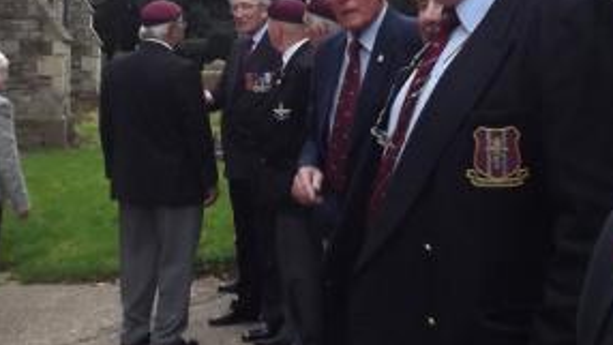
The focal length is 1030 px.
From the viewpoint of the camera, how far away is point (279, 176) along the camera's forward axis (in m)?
6.27

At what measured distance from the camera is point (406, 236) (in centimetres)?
265

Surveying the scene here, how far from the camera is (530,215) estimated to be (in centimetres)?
258

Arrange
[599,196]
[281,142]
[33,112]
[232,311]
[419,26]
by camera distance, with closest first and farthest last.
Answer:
1. [599,196]
2. [419,26]
3. [281,142]
4. [232,311]
5. [33,112]

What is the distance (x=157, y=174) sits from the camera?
6564 mm

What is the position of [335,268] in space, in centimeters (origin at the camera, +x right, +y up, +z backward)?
(8, -29, -314)

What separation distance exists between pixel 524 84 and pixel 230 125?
4664 millimetres

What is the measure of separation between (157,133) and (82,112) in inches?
743

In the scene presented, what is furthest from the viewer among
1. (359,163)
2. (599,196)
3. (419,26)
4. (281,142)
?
(281,142)

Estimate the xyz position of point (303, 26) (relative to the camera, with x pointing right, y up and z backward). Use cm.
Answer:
(-2, 94, -664)

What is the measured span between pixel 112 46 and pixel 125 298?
32308 mm

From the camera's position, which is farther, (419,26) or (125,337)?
(125,337)

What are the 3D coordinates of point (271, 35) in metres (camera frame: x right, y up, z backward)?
(-0.23, 0.91, -6.76)

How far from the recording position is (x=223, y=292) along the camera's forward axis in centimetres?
836

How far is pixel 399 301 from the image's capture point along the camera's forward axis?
8.88ft

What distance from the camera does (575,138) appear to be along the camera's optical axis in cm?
245

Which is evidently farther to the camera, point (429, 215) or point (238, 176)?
point (238, 176)

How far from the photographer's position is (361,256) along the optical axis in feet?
9.17

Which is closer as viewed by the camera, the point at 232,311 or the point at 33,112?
the point at 232,311

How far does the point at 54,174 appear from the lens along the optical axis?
14.9 m

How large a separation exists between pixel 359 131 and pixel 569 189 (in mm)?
1471

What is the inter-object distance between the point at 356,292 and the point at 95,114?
23.4 m

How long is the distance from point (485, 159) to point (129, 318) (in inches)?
180
